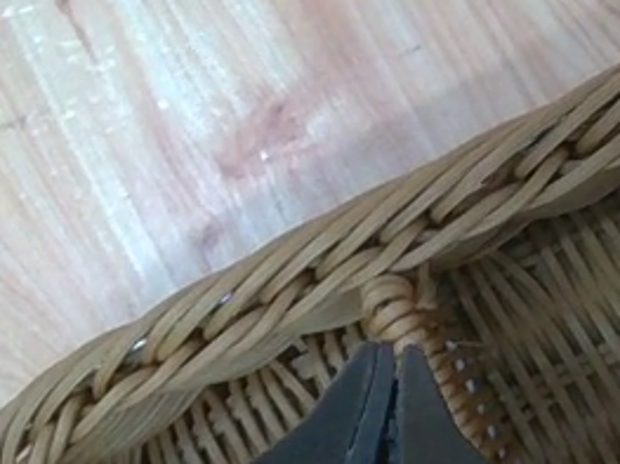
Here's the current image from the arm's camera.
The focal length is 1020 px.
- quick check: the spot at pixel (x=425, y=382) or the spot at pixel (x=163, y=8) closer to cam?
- Looks like the spot at pixel (x=425, y=382).
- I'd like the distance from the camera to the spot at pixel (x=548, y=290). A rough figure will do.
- That's 24 centimeters.
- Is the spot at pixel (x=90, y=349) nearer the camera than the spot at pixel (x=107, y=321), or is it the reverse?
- The spot at pixel (x=90, y=349), by the look of it.
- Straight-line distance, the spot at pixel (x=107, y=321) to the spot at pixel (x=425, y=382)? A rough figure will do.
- 17 centimeters
